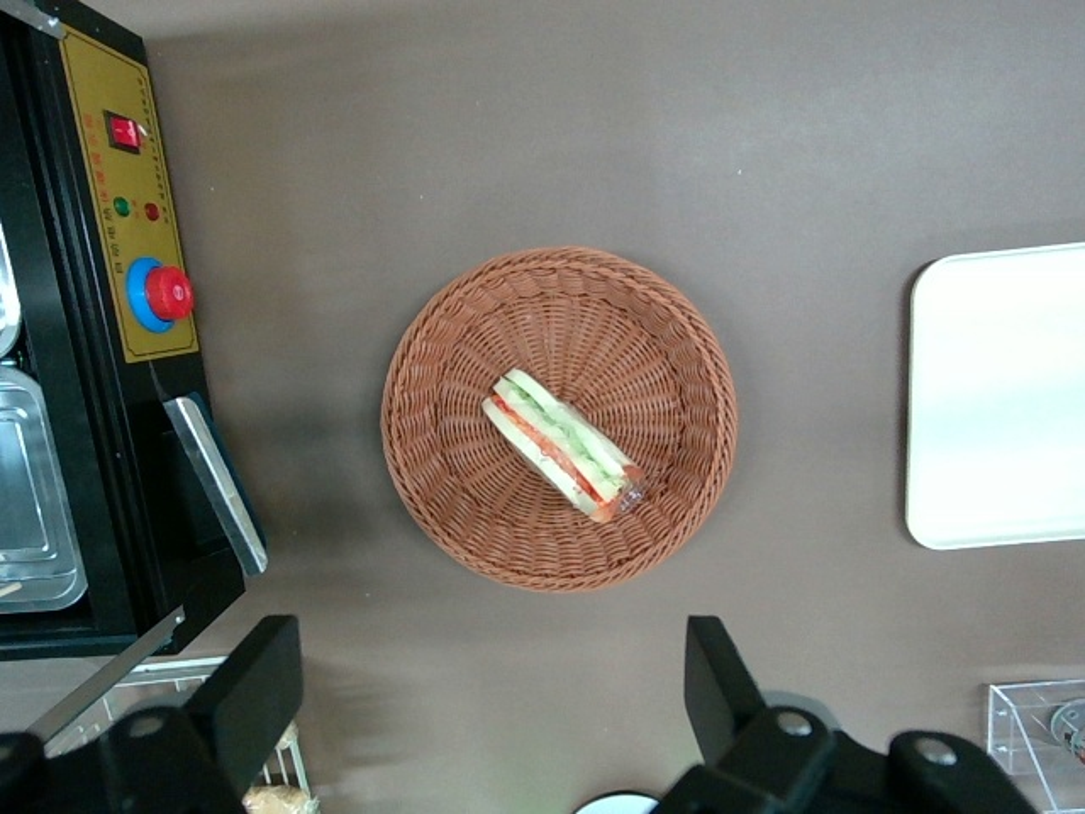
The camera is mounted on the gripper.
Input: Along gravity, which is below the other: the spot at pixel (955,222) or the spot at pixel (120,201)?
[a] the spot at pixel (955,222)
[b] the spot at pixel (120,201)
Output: [a]
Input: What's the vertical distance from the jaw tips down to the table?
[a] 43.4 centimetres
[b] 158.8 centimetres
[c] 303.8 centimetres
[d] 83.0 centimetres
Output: [a]
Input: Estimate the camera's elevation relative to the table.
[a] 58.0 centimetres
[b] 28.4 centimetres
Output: [a]
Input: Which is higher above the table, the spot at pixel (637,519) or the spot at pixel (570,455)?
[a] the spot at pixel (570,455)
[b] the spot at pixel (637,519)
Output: [a]
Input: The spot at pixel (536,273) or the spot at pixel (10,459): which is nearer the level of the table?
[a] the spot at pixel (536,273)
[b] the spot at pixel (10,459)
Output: [a]
